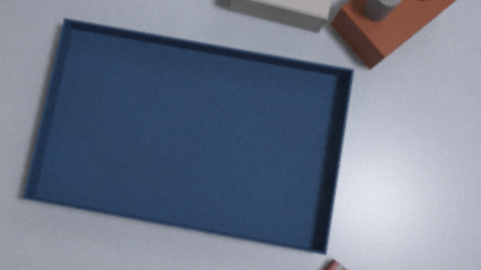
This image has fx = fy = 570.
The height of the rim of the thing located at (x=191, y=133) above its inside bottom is 2.1 cm.
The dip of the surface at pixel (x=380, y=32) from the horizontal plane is 0°.
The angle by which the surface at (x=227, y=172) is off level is 0°.
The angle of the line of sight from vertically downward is 7°.
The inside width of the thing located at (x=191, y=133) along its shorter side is 12.5 cm.
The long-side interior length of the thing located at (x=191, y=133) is 20.3 cm.
